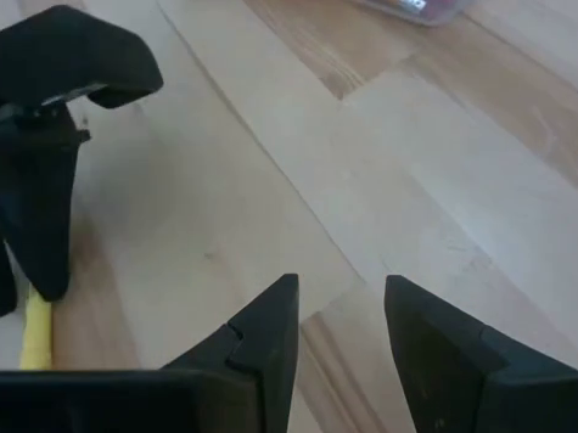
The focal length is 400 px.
Give the along-axis distance from the fingertip plane to the yellow marker. [m] Answer in a sentence.
Answer: The approach depth from the fingertips to the yellow marker is about 0.051 m.
how much do i slide the jaws over and up or down so they're lined up on the yellow marker
[m] Answer in a sentence.
Answer: The lateral and vertical move bringing the gripper in line with the yellow marker is 0.131 m to the left and 0.052 m down.
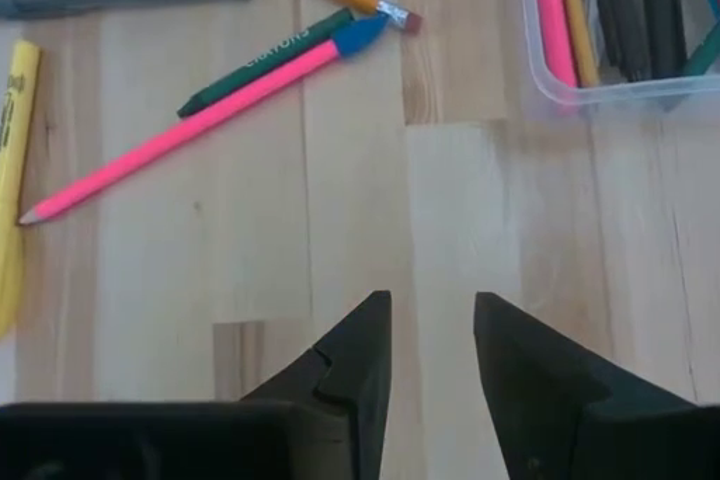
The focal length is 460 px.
Give the along-axis distance from the fingertip plane to the grey pen at (13, 4). [m] Answer in a sentence.
Answer: The approach depth from the fingertips to the grey pen at (13, 4) is about 0.140 m.
how much do i slide the jaws over and up or down so they're lined up on the grey pen at (13, 4)
[m] Answer in a sentence.
Answer: The lateral and vertical move bringing the gripper in line with the grey pen at (13, 4) is 0.188 m to the left and 0.081 m up.
